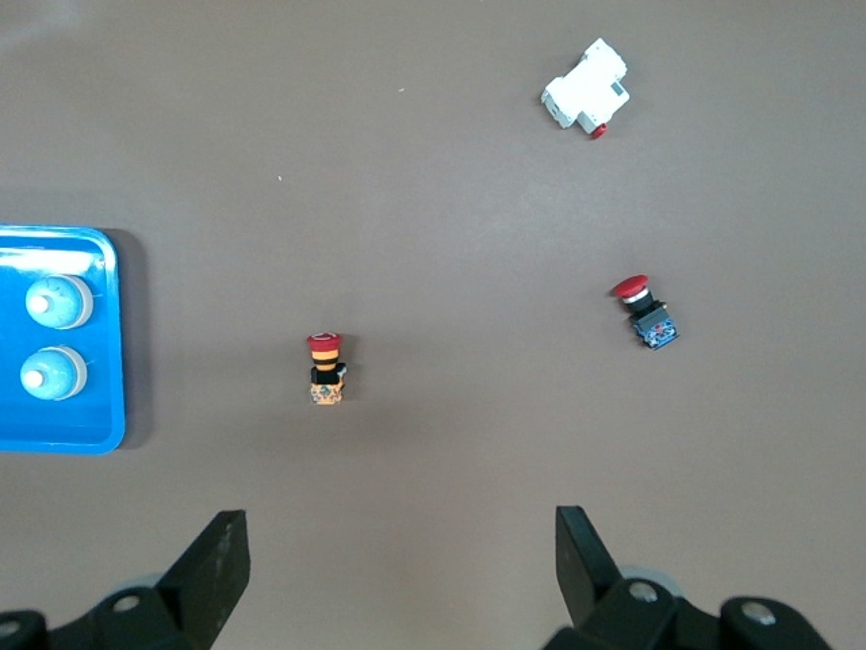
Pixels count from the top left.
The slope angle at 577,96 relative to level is 1°.
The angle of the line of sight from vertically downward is 7°.
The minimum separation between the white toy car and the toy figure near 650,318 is 15.4 cm.
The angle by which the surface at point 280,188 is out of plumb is 90°.
